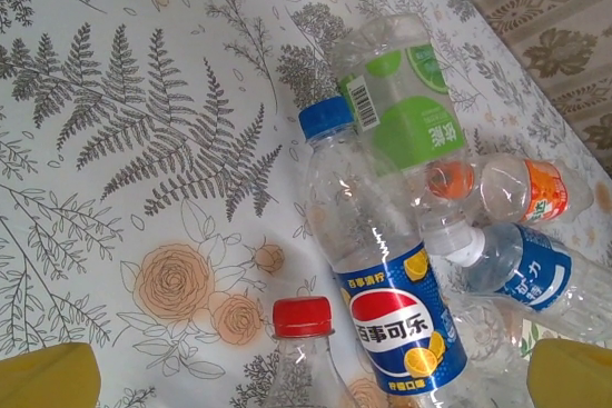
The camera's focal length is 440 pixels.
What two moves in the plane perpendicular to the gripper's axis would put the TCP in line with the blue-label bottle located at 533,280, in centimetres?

right: 16.3 centimetres and down: 11.5 centimetres

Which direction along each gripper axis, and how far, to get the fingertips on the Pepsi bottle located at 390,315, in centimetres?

right: 4.4 centimetres, down: 8.6 centimetres and forward: 11.6 centimetres

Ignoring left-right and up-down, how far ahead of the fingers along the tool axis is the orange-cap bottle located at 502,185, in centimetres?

23.7 centimetres

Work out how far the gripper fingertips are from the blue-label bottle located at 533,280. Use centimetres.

27.4 centimetres

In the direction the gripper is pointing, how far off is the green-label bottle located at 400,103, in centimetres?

20.2 centimetres

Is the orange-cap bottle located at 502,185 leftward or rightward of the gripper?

right

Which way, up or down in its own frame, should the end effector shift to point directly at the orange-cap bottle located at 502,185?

down

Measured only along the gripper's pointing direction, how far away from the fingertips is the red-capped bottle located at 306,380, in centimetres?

8.5 centimetres

